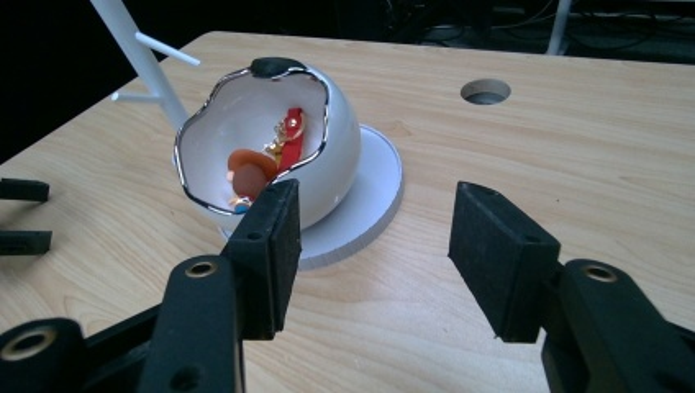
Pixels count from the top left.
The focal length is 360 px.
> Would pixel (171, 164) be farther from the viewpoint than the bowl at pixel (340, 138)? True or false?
True.
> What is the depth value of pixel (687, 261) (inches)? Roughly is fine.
Approx. 8 in.
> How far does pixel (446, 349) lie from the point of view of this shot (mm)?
Approx. 208 mm.
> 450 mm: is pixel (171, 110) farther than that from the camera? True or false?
False.
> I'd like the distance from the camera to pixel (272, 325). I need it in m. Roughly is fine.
Approx. 0.08 m.
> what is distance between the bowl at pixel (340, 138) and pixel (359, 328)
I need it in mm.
Approx. 121 mm.
